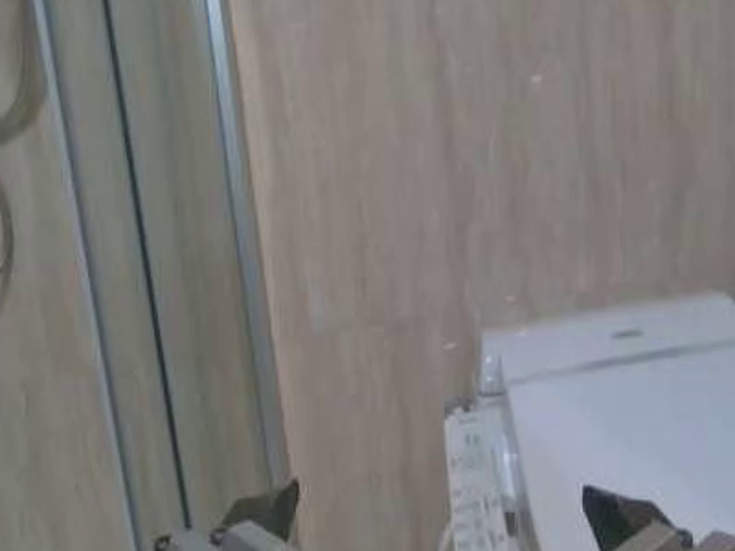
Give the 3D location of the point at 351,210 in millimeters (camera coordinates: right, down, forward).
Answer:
(-29, -86, 1087)

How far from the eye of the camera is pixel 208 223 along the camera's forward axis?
3.388 ft

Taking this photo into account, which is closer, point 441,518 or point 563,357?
point 563,357

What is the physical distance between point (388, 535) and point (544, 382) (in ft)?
1.45

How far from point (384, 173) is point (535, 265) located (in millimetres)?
297

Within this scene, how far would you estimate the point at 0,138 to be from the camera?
1.07 meters

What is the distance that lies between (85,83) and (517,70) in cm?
66.8

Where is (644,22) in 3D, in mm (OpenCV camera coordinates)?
(465, -320, 987)

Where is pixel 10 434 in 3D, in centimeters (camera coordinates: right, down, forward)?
(-63.9, 21.6, 111.5)

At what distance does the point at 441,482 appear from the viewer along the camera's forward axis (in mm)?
1085

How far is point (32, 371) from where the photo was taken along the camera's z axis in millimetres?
1106

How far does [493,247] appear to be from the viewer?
1.07 meters

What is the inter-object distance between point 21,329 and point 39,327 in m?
0.03

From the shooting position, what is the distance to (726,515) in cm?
60.6

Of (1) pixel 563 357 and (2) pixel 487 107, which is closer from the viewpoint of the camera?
(1) pixel 563 357

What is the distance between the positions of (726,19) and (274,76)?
771mm

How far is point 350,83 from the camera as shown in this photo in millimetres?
1067

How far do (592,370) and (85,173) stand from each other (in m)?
0.65

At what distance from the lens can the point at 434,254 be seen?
107.8 centimetres

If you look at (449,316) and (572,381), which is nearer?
(572,381)

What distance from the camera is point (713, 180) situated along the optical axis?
0.99 metres
